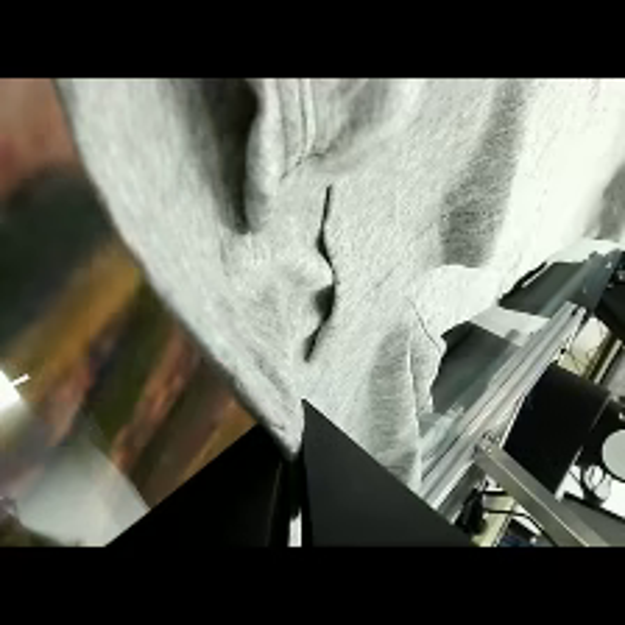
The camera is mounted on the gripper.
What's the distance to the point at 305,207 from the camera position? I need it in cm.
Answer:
Depth: 16.7 cm.
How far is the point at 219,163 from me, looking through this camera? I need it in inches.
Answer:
Roughly 5.3 in from the viewpoint.
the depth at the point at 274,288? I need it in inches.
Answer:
6.8 in.
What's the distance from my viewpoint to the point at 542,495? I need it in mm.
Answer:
Close to 566 mm.
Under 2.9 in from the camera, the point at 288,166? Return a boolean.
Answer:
false
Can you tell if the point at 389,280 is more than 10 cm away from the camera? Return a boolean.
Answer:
true
